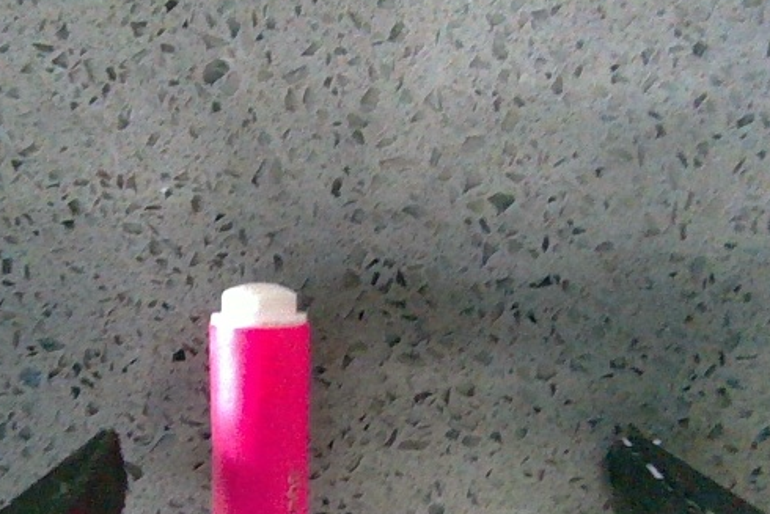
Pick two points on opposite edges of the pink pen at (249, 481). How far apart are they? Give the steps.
Actual size ≈ 1.5 cm
Opposite edges: (214, 481), (307, 481)
Size in the image = 307 − 214 = 93 px
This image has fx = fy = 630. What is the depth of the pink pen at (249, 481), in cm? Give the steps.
Distance from the camera = focal length × actual size / size in the image = 630 × 1.5 / 93 = 10.2 cm
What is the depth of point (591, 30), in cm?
9.9
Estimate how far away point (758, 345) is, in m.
0.099
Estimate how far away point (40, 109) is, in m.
0.108
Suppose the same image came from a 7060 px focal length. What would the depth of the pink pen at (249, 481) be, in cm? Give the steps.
Distance from the camera = focal length × actual size / size in the image = 7060 × 1.5 / 93 = 113.9 cm
